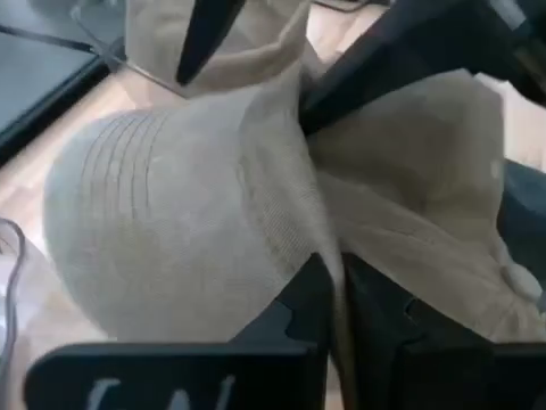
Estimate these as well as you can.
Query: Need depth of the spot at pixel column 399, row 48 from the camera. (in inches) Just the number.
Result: 4.3
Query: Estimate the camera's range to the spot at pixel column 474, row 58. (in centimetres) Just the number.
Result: 10.8
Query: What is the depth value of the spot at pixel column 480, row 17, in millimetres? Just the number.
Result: 98
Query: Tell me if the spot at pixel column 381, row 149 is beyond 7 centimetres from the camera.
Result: Yes
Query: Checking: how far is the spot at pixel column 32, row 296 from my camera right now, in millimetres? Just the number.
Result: 302
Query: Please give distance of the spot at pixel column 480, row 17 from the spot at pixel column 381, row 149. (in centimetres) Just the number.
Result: 5.8
